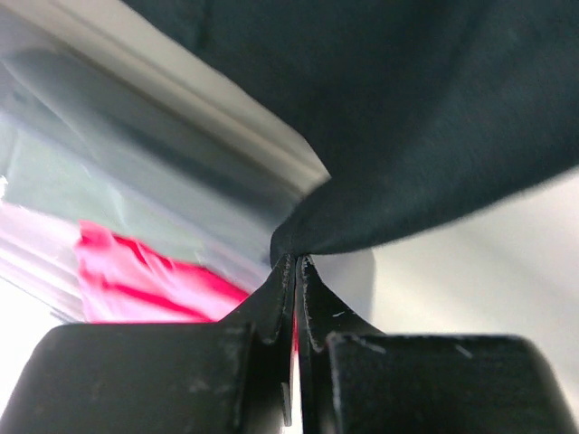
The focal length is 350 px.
Camera distance of the spot at (x=226, y=150)?
23.9 cm

Which is nearer in depth, the spot at (x=120, y=177) or the spot at (x=317, y=306)?
The spot at (x=317, y=306)

How far into the scene is the spot at (x=480, y=254), counting from the camera?
22.9 cm

How far off is the spot at (x=64, y=98) from whoever took this picture?
21.0 cm

What's the depth to the spot at (x=38, y=37)?
23.4 cm

Estimate how far the spot at (x=64, y=98) lies from the spot at (x=38, y=37) in the physical scene.
6.4 cm

